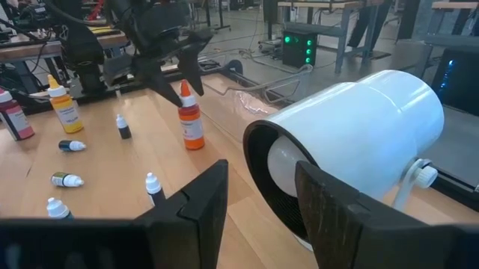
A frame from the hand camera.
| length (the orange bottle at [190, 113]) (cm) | 11.5 |
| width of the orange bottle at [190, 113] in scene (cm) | 3.2 |
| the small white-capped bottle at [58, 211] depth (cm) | 26.7 |
